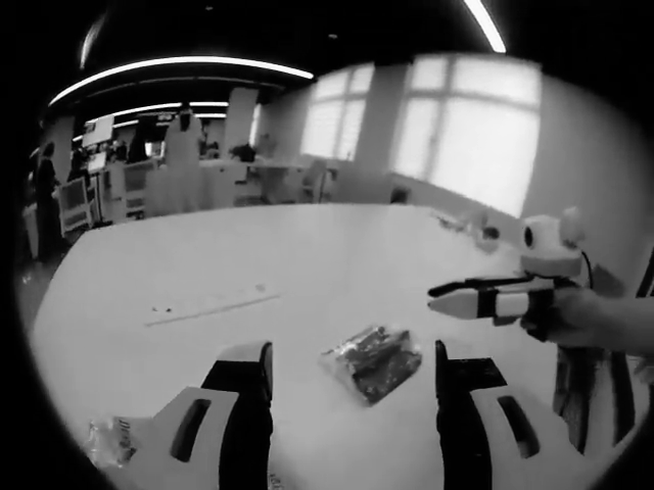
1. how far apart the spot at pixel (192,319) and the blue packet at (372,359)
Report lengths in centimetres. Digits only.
30.4
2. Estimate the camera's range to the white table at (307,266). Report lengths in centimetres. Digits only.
52.8
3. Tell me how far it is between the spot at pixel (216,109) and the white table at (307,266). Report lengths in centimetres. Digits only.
571.7
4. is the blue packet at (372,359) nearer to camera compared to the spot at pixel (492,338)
Yep.
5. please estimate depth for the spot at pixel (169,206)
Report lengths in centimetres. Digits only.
176.0
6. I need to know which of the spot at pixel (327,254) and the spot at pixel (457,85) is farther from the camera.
spot at pixel (457,85)
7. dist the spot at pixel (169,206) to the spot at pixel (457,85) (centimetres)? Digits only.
351.7
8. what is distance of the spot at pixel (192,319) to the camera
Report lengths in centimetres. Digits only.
28.9
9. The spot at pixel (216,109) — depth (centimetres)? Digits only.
371.6
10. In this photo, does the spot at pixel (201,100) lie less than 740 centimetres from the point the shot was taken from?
Yep.
